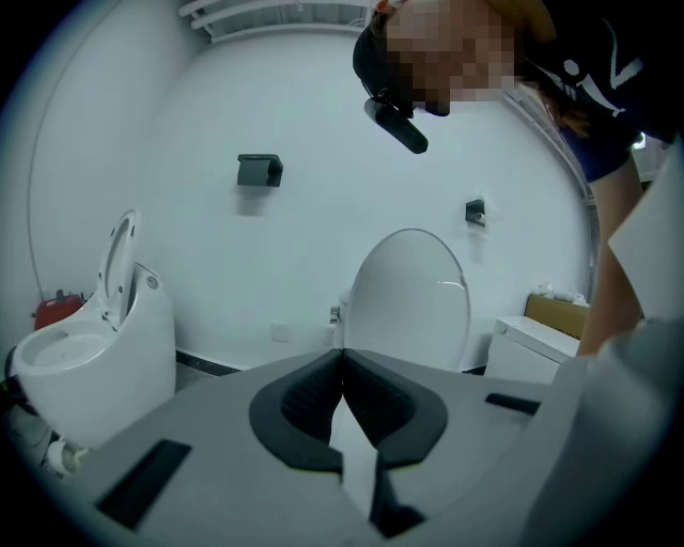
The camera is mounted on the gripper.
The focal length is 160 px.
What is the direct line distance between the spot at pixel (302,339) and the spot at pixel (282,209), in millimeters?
608 millimetres
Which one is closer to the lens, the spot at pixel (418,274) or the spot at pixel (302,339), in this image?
the spot at pixel (418,274)
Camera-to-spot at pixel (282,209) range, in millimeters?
680 millimetres
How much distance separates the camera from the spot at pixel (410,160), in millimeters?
717 millimetres
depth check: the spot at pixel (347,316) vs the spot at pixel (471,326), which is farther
the spot at pixel (471,326)
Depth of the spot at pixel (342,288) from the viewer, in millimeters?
723 millimetres
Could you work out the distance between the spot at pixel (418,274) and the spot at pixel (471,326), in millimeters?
826 millimetres
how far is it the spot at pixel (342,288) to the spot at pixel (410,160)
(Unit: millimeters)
756 millimetres
